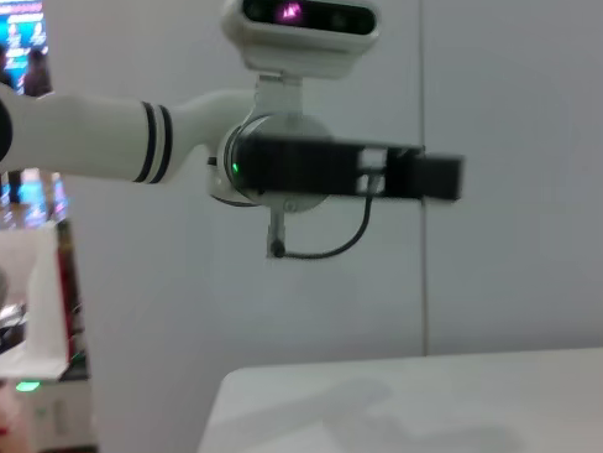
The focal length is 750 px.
what depth is the surface at (535, 202) at
0.774m
From this vantage point, how far off is the surface at (345, 362)?
0.783m
Find the distance between the surface at (588, 124) and the camera.
0.756m
how far apart the surface at (535, 202) and the surface at (341, 90)
0.233m
Measure the straight-line distance from the surface at (121, 219) to the surface at (410, 77).
0.342m
Camera distance of the surface at (410, 77)?
0.762m
From the camera, how far is the surface at (121, 219)?
0.818m
Say how far the surface at (345, 362) is from the surface at (504, 375).
0.163m
